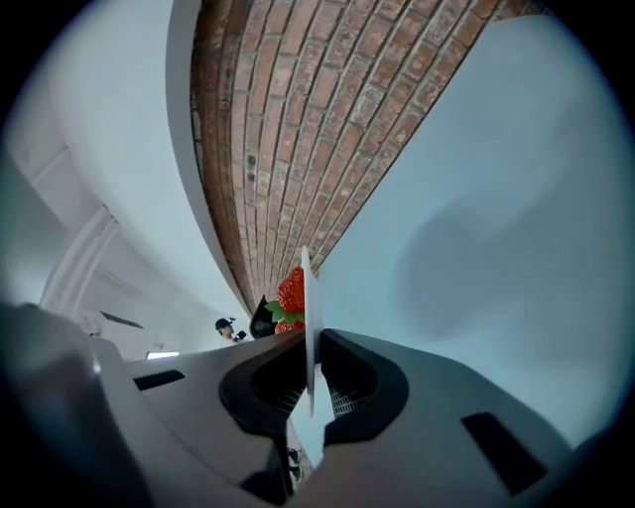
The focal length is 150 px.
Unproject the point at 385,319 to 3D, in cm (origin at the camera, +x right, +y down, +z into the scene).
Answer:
(12.0, 11.7, 23.9)

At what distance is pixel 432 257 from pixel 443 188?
120 mm

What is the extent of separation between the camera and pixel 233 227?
778mm

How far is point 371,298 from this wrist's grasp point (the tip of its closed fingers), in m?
0.236

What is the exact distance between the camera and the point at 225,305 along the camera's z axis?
2273 mm

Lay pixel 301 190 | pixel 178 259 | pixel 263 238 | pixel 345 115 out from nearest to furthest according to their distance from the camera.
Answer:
pixel 345 115, pixel 301 190, pixel 263 238, pixel 178 259

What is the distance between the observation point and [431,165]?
0.226 meters

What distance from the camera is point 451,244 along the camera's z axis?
0.159 m

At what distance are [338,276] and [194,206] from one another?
0.672m

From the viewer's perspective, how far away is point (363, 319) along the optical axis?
302 mm

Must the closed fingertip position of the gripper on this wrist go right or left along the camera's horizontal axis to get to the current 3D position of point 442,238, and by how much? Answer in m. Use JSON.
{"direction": "right", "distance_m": 0.184}

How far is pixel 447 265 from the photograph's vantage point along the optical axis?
15.7cm

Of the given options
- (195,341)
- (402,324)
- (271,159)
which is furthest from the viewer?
(195,341)

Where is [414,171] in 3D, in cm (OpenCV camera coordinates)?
(21.7, -18.7, 27.8)

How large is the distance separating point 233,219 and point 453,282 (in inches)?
34.21

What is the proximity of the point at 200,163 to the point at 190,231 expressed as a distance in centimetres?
36.7

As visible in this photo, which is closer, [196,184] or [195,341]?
[196,184]

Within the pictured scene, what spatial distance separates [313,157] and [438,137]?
341mm

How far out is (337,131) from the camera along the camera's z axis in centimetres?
34.5

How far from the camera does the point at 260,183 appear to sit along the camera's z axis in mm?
525

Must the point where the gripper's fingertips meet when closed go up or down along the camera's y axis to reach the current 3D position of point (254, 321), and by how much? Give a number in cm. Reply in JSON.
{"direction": "down", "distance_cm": 36.0}

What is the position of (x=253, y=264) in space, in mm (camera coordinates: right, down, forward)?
(-496, 80, 1100)

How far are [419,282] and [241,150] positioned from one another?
0.619 metres

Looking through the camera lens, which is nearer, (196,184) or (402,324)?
(402,324)

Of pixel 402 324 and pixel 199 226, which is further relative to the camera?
pixel 199 226

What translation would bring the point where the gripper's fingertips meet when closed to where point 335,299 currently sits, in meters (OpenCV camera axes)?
(0.069, 0.102, 0.392)

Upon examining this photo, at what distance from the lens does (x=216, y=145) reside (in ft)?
1.338
